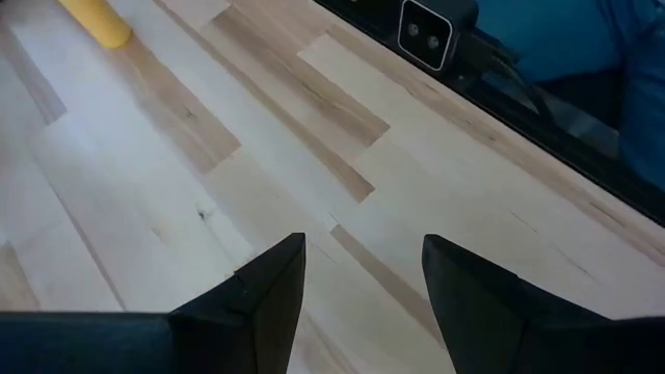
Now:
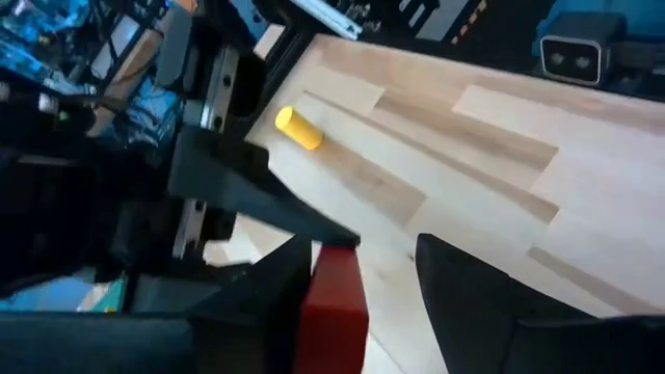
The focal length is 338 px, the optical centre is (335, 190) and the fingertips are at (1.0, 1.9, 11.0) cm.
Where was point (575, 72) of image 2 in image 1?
[424, 51]
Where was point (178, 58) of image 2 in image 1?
out of view
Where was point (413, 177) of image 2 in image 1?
[230, 118]
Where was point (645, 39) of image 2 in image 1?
[487, 39]
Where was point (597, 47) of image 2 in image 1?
[450, 28]
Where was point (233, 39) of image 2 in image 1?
out of view
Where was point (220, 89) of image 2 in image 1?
out of view
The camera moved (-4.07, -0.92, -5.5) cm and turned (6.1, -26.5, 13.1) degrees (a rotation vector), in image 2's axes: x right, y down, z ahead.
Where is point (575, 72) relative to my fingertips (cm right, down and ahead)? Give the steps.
In image 1: (424, 51)
Lens distortion: small
With the camera's turn undone = (424, 51) rotated by (-6.1, 26.5, -13.1) degrees = (577, 24)
Shift in y = 24 - 72 = -48 px
Pixels from centre = 24 - 190 = -166 px
Depth = (focal length × move down - pixels from centre × move ahead) / shift = (338 × (-0.92) - (-166) × (-5.5)) / (-48) = (-310.96 - 913) / (-48) = -1223.96 / (-48) = 25.5 cm
Right of the camera ≈ 18.4 cm
Down from the camera ≈ -9.0 cm
Offset = (right, down, depth) - fingertips = (18.4, -9.0, 25.5) - (1.0, 1.9, 11.0) = (17.4, -10.9, 14.5) cm
Between the fingers? no
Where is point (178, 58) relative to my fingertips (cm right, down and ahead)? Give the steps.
In image 1: out of view, so can't triangulate
Estimated depth ≈ 13.6 cm
Right of the camera = (x - centre x) × depth / focal length = (178 - 335) × 13.6 / 338 = -6.3 cm
Down from the camera = (y - centre y) × depth / focal length = (58 - 190) × 13.6 / 338 = -5.3 cm
Offset = (right, down, depth) - fingertips = (-6.3, -5.3, 13.6) - (1.0, 1.9, 11.0) = (-7.3, -7.2, 2.6) cm
Between the fingers? no
